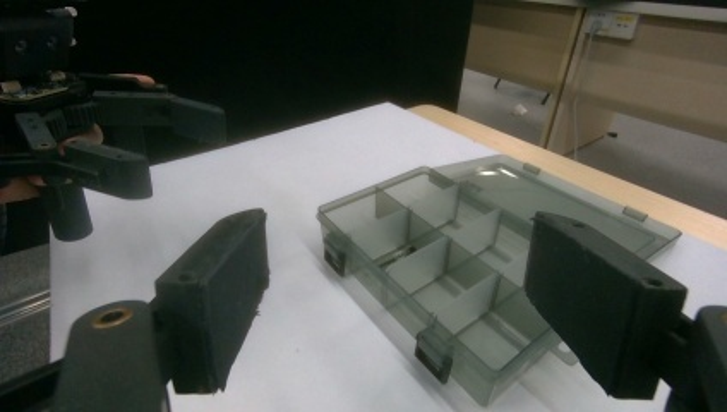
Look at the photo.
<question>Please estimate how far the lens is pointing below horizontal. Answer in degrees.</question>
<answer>35</answer>
